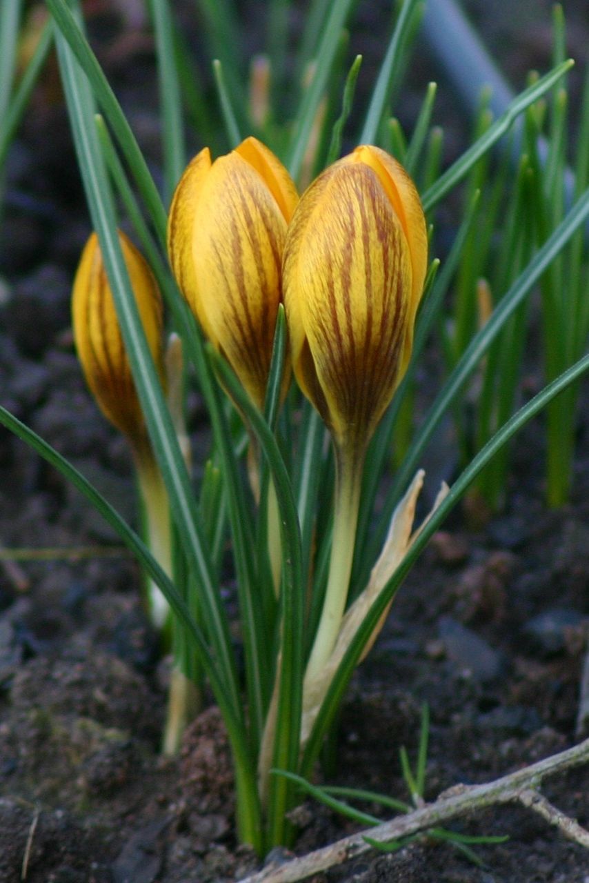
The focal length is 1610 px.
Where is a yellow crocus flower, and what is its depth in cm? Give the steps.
Pixel: (353, 327)
Opposite edges: (305, 697), (366, 145)
Size in the image = √((366 − 305)² + (697 − 145)²) = 555 px
Real size ≈ 6.3 cm
Distance from the camera = focal length × real size ÷ size in the image = 1610 × 6.3 ÷ 555 = 18.3 cm
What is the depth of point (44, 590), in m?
0.272
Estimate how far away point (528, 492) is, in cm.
29.5
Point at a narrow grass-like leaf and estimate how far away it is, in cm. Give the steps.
Pixel: (161, 430)
Opposite edges: (63, 41), (261, 844)
Size in the image = √((261 − 63)² + (844 − 41)²) = 827 px
Real size ≈ 10.6 cm
Distance from the camera = focal length × real size ÷ size in the image = 1610 × 10.6 ÷ 827 = 20.6 cm
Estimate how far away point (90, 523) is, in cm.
28.4
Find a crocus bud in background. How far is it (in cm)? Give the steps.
Pixel: (122, 383)
Opposite edges: (95, 235), (161, 624)
Size in the image = √((161 − 95)² + (624 − 235)²) = 395 px
Real size ≈ 5.5 cm
Distance from the camera = focal length × real size ÷ size in the image = 1610 × 5.5 ÷ 395 = 22.4 cm
